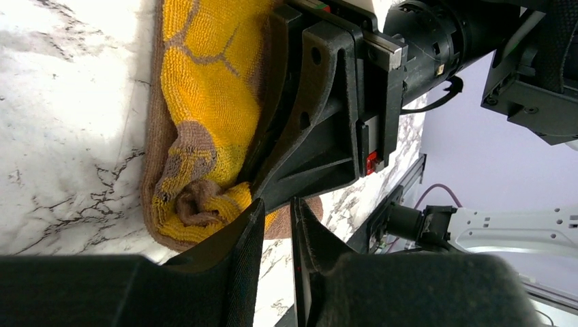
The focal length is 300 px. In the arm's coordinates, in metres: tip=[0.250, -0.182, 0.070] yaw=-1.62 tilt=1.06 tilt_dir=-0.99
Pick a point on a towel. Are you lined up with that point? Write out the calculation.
Towel: pixel (211, 37)
Spot straight below the gripper: (197, 178)
Error right in the picture ≈ 0.004 m
Error up in the picture ≈ 0.079 m
Picture right, in the arm's axes = (cos(yaw), sin(yaw)) = (cos(-1.62), sin(-1.62)) = (-0.049, -0.999)
Picture up, in the arm's axes = (-sin(yaw), cos(yaw)) = (0.999, -0.049)
Move = error right × picture right + error up × picture up = 0.004 × (-0.049, -0.999) + 0.079 × (0.999, -0.049) = (0.079, -0.008) m
Target = tip + move = (0.250, -0.182) + (0.079, -0.008) = (0.329, -0.190) m
Length of the move = √(0.079² + (-0.008)²) = 0.079 m
Lined up (within 0.02 m)? 0.079 ≥ 0.02, so no
